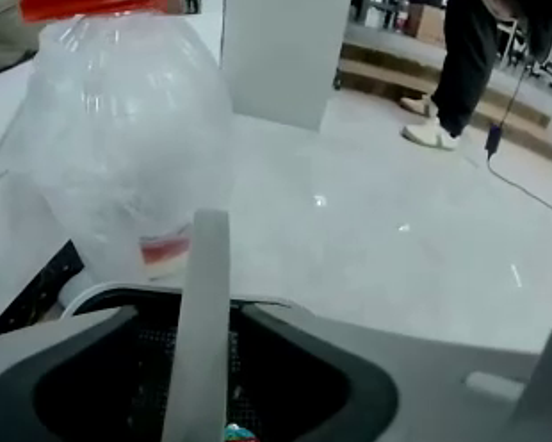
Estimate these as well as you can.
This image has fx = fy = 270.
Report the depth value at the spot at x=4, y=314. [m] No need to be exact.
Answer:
Roughly 0.28 m.
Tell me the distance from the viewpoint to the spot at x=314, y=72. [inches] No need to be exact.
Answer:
Roughly 35 in.
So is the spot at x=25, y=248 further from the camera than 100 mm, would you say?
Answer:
Yep.
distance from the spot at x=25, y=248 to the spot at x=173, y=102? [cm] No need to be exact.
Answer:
Roughly 34 cm.
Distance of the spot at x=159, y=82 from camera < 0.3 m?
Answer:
Yep.
